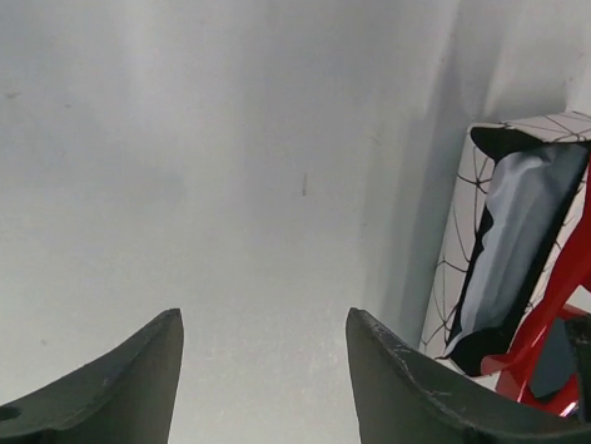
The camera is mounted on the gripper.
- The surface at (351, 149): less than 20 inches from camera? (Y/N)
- Y
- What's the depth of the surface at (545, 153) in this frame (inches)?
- 10.7 inches
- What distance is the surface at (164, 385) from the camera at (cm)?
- 11.9 centimeters
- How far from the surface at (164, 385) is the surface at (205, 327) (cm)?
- 11.1 centimeters
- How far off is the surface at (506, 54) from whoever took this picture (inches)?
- 9.5 inches
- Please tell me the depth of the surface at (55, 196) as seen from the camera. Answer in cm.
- 16.9 centimeters
